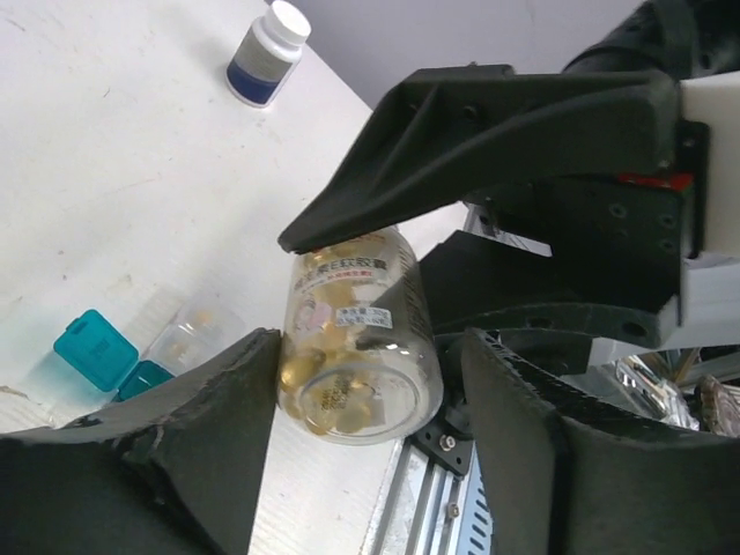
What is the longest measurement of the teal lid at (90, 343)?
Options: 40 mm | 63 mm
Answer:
40 mm
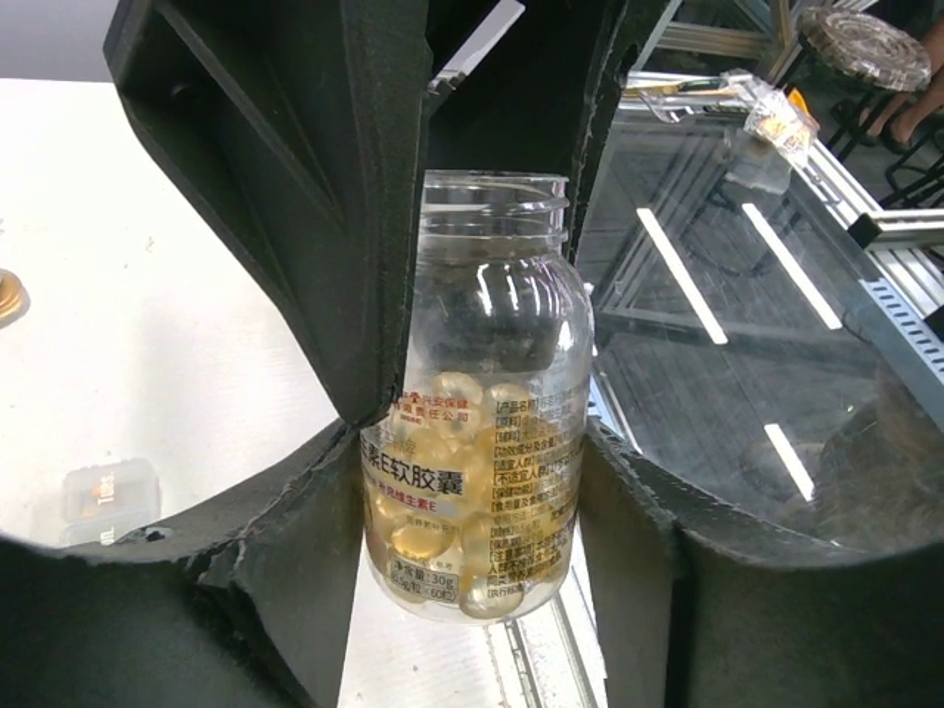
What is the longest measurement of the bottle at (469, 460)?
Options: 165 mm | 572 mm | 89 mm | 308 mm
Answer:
89 mm
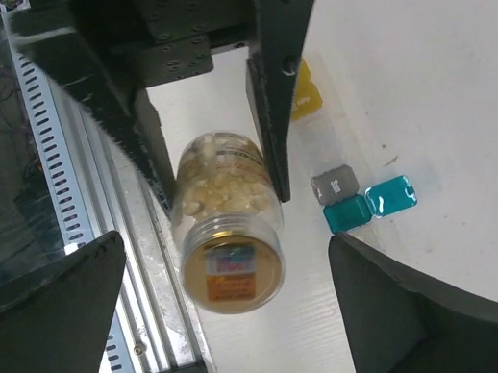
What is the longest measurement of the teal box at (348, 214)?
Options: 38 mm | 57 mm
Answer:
38 mm
